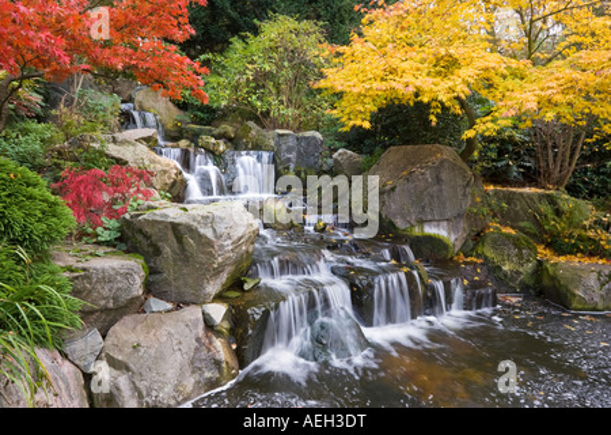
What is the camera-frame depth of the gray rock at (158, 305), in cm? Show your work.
Edge pixels: (143, 306), (173, 305)
Physical size parallel to the image plane ≈ 36.9 cm
Size in pixels = √((173 - 143)² + (306 - 305)²) = 30 px
Focal length ≈ 320 px
Distance = focal length × physical size / size in pixels = 320 × 36.9 / 30 = 393.6 cm
